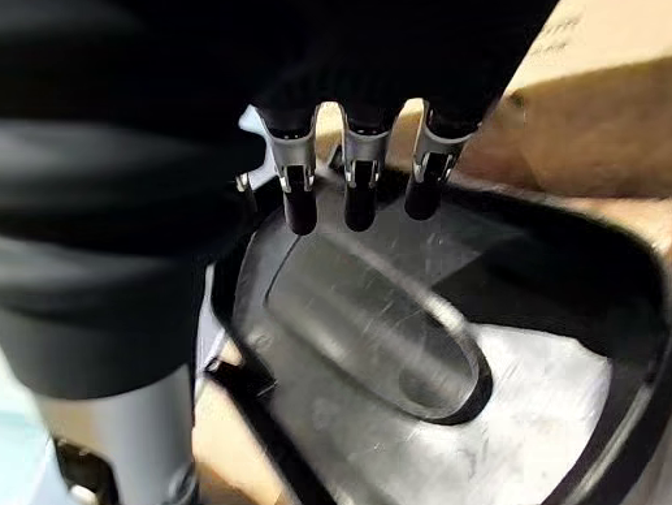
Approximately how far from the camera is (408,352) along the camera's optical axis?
0.655 ft

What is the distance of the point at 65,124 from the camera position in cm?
4.6

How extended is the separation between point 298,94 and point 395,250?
0.532 ft

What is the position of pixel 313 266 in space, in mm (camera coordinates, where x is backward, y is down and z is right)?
(-274, 9, -15)

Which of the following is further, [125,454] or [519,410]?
[519,410]

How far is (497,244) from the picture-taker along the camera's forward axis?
19.5cm

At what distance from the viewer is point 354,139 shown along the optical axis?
147 millimetres

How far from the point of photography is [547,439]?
0.143 m

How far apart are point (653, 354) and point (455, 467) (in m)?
0.081

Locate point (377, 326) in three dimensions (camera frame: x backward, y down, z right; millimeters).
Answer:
(-219, 40, 23)

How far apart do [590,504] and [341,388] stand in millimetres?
125

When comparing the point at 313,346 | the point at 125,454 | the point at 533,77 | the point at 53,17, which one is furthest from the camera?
the point at 313,346

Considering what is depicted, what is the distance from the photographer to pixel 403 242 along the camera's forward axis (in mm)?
233

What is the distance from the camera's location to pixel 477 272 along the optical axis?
196 mm

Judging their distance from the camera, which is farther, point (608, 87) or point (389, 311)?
point (389, 311)

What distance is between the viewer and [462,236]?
0.209 m

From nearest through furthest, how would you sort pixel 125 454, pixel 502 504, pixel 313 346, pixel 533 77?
pixel 125 454
pixel 502 504
pixel 533 77
pixel 313 346

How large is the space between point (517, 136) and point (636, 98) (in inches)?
2.06

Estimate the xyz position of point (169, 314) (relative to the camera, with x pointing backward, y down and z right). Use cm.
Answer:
(-6.2, 0.9, -2.5)

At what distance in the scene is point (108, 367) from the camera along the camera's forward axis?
6.0cm

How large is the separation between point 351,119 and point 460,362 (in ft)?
0.373

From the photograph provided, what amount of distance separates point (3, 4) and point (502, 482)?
0.175m
